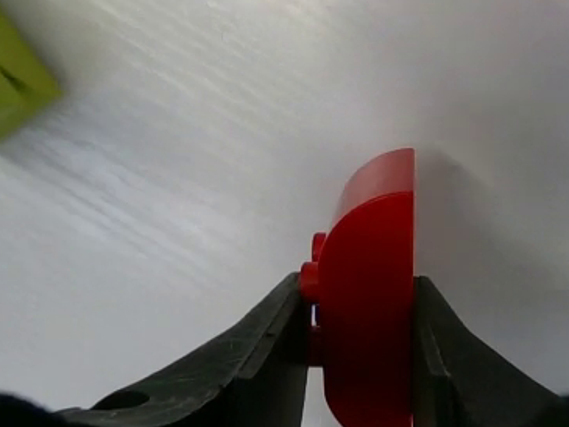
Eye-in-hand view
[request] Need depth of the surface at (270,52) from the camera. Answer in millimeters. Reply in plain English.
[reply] The surface at (270,52) has a depth from the camera of 168 mm.
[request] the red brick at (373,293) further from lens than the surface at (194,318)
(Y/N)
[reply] N
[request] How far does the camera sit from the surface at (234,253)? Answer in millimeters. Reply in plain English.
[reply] Measured from the camera, the surface at (234,253) is 187 mm away.
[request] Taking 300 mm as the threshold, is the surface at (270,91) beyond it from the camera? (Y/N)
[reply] N
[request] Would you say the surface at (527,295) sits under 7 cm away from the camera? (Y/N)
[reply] N
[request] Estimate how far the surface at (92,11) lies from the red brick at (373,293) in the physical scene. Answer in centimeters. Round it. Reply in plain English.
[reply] The direct distance between the red brick at (373,293) and the surface at (92,11) works out to 11 cm.
